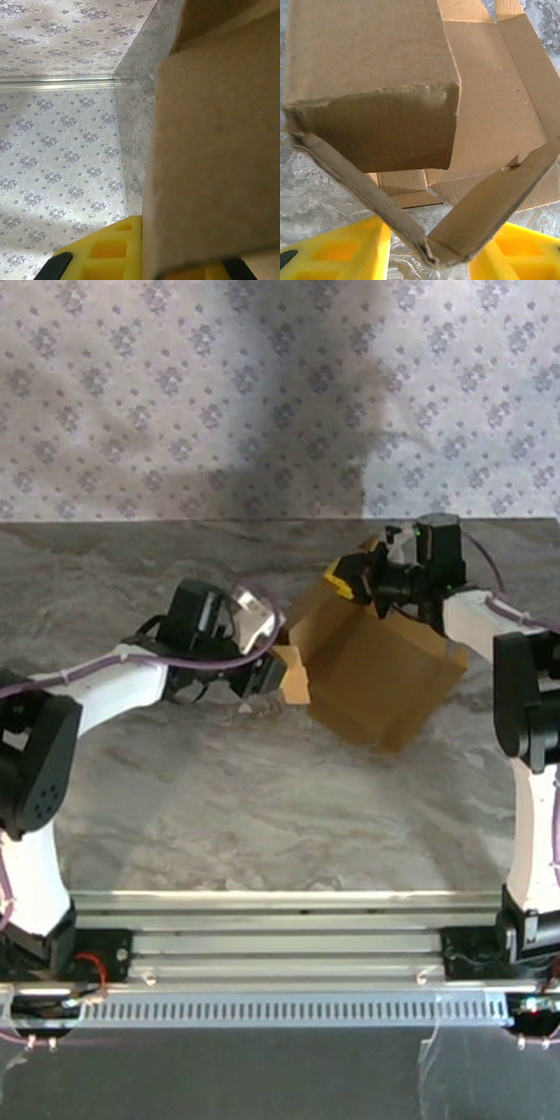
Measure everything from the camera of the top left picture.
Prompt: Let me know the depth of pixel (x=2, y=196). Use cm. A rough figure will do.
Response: 68 cm

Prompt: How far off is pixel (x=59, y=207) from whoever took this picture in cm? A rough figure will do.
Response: 73 cm

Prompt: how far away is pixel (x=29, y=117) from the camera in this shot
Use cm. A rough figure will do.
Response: 70 cm

